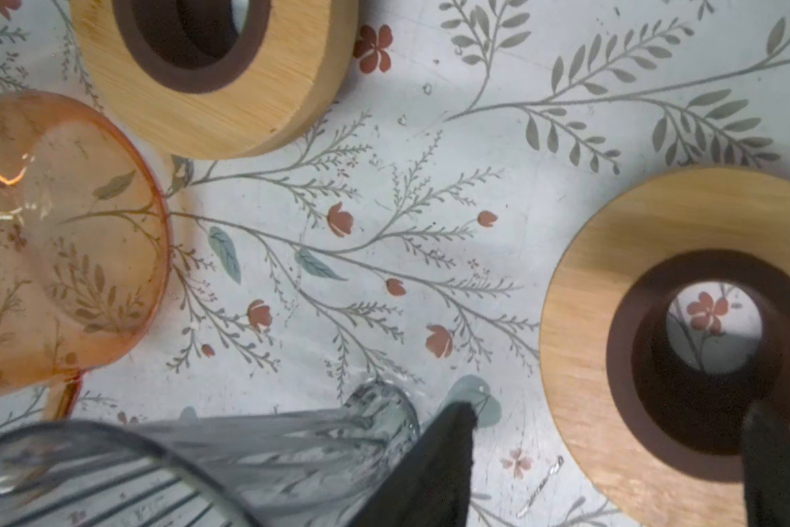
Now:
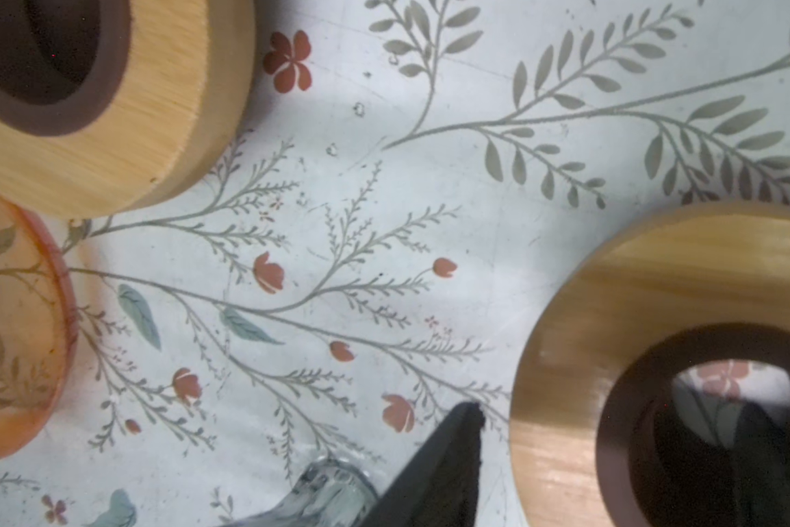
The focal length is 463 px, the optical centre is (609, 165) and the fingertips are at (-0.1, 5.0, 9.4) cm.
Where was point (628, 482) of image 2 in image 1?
[631, 379]
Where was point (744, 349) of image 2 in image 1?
[722, 270]
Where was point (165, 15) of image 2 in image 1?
[297, 5]
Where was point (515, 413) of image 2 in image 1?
[545, 321]
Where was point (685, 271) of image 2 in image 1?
[680, 209]
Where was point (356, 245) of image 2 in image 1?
[415, 198]
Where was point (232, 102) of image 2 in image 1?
[336, 75]
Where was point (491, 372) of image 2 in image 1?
[520, 307]
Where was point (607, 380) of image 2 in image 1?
[618, 293]
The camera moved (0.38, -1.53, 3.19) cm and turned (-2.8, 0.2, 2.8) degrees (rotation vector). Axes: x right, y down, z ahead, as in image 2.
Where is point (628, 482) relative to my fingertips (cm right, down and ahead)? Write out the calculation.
In image 1: (631, 379)
Lens distortion: small
Without the rotation = (631, 379) rotated by (2.8, -0.2, -2.8) degrees = (639, 351)
Parallax in y = 351 - 482 = -131 px
Pixels from centre = 351 - 165 = 186 px
Depth = (focal length * move down - pixels from centre * move ahead) / parallax = (463 * (-1.53) - 186 * 3.19) / (-131) = (-708.39 - 593.34) / (-131) = -1301.73 / (-131) = 9.9 cm
Right of the camera ≈ 0.4 cm
Down from the camera ≈ 6.4 cm
Offset = (right, down, depth) - fingertips = (0.4, 6.4, 9.9) - (-0.1, 5.0, 9.4) = (0.5, 1.4, 0.5) cm
Is that point where the fingertips would close? maybe
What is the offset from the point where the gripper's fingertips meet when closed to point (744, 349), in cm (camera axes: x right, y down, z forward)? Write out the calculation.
In image 1: (722, 270)
Lens distortion: small
Without the rotation = (722, 270) rotated by (2.8, -0.2, -2.8) degrees = (724, 241)
Parallax in y = 241 - 349 = -108 px
Pixels from centre = 241 - 165 = 76 px
Depth = (focal length * move down - pixels from centre * move ahead) / parallax = (463 * (-1.53) - 76 * 3.19) / (-108) = (-708.39 - 242.44) / (-108) = -950.83 / (-108) = 8.8 cm
Right of the camera ≈ 2.6 cm
Down from the camera ≈ 3.3 cm
Offset = (right, down, depth) - fingertips = (2.6, 3.3, 8.8) - (-0.1, 5.0, 9.4) = (2.7, -1.7, -0.6) cm
Is that point where the fingertips would close? no
